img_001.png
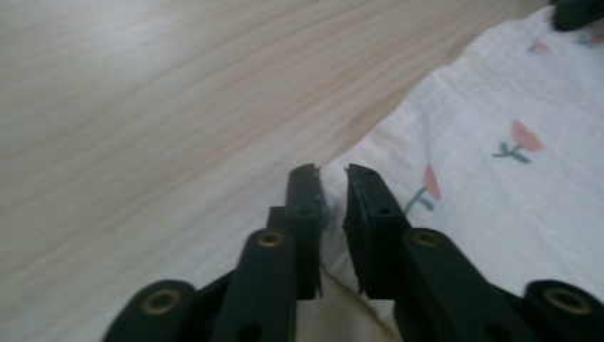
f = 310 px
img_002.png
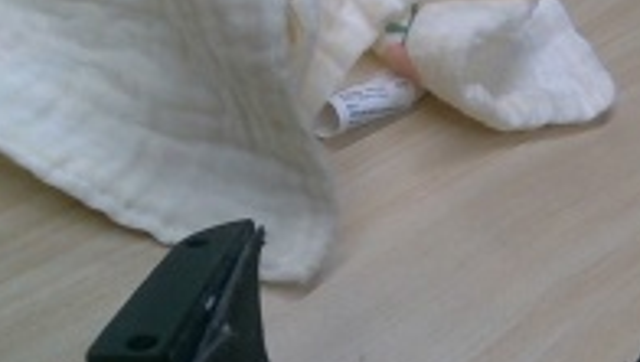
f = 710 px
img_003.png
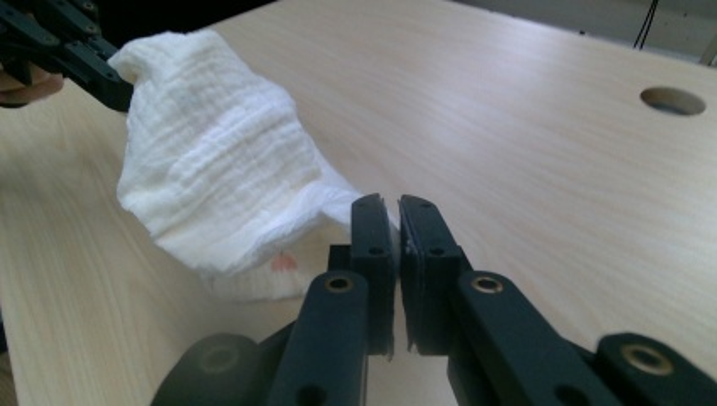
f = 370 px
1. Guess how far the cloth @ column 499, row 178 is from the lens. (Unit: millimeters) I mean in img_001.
139
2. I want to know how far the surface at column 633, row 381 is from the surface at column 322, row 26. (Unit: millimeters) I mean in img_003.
548
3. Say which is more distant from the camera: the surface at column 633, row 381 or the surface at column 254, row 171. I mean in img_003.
surface at column 254, row 171
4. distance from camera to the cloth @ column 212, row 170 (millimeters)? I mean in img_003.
135
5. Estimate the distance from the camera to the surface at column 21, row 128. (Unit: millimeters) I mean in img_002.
179
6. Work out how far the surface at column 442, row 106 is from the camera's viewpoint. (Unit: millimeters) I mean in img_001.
147
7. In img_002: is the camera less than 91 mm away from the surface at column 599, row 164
no
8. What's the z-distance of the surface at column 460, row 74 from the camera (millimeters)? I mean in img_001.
167
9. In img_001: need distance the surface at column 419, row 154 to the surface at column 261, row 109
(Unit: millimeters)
65
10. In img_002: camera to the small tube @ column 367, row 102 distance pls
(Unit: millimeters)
212
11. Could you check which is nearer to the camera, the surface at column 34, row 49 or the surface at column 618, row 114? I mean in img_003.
surface at column 34, row 49
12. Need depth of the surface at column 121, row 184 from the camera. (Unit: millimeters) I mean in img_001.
101
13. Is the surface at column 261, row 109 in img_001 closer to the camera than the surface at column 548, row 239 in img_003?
yes
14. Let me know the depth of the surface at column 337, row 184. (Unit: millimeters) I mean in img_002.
194
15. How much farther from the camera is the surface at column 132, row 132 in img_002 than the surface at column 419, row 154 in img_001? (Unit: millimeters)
69
